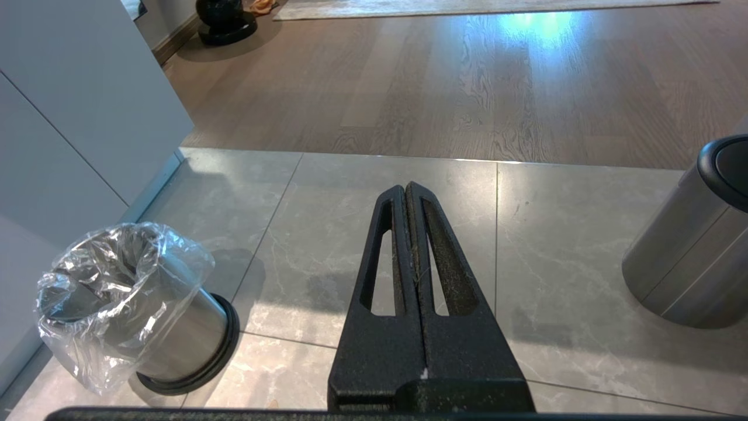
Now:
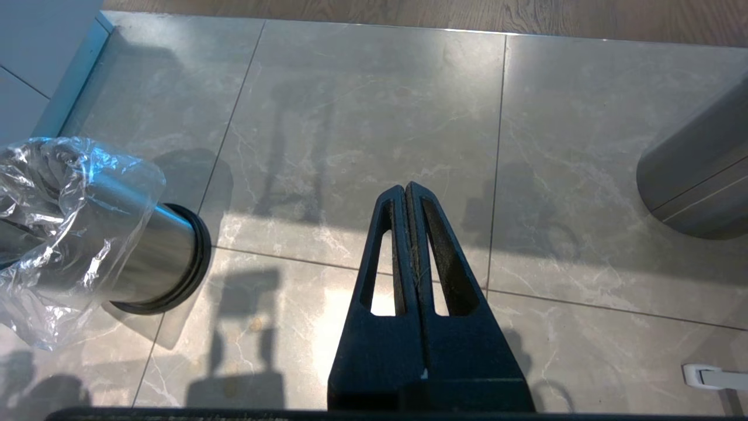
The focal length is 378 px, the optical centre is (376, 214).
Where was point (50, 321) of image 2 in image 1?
[105, 369]
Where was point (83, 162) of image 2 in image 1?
[159, 239]
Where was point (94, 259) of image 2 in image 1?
[152, 318]
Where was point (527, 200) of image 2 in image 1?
[526, 293]
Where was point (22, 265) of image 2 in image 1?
[99, 315]
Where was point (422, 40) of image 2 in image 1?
[428, 166]
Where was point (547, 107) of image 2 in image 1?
[536, 216]
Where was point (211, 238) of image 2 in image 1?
[240, 324]
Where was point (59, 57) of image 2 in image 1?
[144, 176]
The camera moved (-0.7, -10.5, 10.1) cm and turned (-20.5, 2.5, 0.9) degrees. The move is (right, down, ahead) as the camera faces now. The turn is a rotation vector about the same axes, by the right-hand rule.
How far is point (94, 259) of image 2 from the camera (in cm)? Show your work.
Same point in image 1: (152, 318)
Lens distortion: small
With the camera's turn undone = (152, 318) rotated by (20.5, -2.5, -0.9) degrees = (138, 185)
Parallax in y = 185 − 259 = -74 px
Pixels from centre = 185 − 214 = -29 px
Depth = (focal length × move down − pixels from centre × move ahead) ÷ parallax = (378 × (-10.5) − (-29) × 10.1) ÷ (-74) = (-3969 − (-292.9)) ÷ (-74) = -3676.1 ÷ (-74) = 49.7 cm
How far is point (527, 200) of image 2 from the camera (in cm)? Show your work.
Same point in image 1: (526, 293)
Lens distortion: small
With the camera's turn undone = (526, 293) rotated by (20.5, -2.5, -0.9) degrees = (506, 154)
Parallax in y = 154 − 200 = -46 px
Pixels from centre = 154 − 214 = -60 px
Depth = (focal length × move down − pixels from centre × move ahead) ÷ parallax = (378 × (-10.5) − (-60) × 10.1) ÷ (-46) = (-3969 − (-606)) ÷ (-46) = -3363 ÷ (-46) = 73.1 cm
